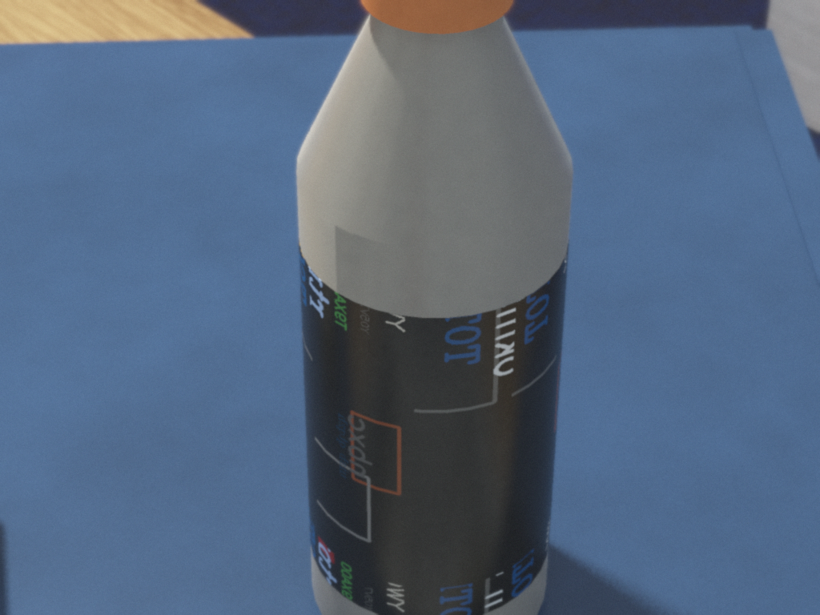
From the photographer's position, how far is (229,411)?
0.543 m

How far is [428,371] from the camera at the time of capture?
418 millimetres

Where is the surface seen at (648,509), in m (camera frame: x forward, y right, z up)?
(0.515, 0.060, -0.051)

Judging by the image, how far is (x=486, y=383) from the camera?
423 millimetres

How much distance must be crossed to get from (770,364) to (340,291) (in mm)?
184

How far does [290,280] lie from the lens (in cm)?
58.7

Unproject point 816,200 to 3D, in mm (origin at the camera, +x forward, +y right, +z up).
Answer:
(617, 123, 32)

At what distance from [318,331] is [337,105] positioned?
51 mm

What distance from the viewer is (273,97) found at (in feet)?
2.169

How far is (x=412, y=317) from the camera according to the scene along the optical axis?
0.409 metres

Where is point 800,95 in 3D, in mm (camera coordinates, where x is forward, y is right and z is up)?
(2553, 487, 264)

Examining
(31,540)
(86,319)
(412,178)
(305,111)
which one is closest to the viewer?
(412,178)

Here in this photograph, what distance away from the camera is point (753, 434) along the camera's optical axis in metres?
0.537

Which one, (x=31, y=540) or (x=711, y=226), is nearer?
(x=31, y=540)

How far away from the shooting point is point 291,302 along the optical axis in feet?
1.901

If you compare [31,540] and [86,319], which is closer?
[31,540]

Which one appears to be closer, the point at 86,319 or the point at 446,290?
the point at 446,290

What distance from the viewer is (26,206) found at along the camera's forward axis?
0.614 meters

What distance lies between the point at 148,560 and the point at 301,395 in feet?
0.232

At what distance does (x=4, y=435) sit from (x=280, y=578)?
91 mm

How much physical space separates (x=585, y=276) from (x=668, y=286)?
0.024 metres

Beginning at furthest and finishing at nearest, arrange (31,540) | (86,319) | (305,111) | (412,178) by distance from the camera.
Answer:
(305,111) > (86,319) > (31,540) > (412,178)
